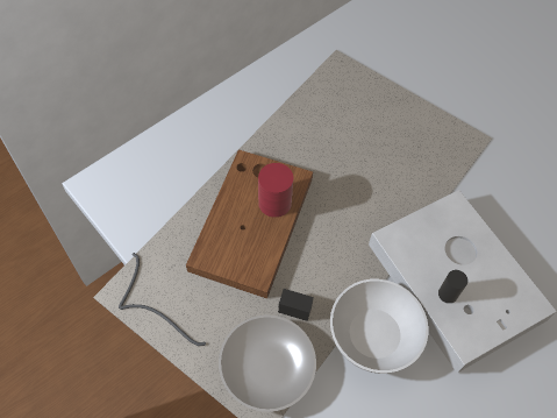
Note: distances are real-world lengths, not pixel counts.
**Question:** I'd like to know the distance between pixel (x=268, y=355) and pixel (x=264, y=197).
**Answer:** 199 mm

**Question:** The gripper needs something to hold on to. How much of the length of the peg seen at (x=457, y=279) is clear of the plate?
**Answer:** 46 mm

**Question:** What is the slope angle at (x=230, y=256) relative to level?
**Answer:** 0 deg

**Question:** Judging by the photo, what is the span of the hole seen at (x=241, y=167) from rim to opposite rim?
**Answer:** 15 mm

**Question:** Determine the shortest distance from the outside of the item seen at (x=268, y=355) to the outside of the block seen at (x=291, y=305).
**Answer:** 14 mm

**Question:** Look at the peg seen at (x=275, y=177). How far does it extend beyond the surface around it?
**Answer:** 65 mm

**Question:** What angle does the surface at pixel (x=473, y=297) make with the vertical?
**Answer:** 90 deg

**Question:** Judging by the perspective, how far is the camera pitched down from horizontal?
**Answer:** 60 deg

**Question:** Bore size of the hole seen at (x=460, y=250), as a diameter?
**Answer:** 41 mm

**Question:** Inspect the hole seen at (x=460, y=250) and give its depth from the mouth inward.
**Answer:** 6 mm

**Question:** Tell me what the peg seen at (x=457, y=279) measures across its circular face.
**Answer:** 25 mm

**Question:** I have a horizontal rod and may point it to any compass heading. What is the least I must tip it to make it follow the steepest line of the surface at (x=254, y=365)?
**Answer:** 0 deg

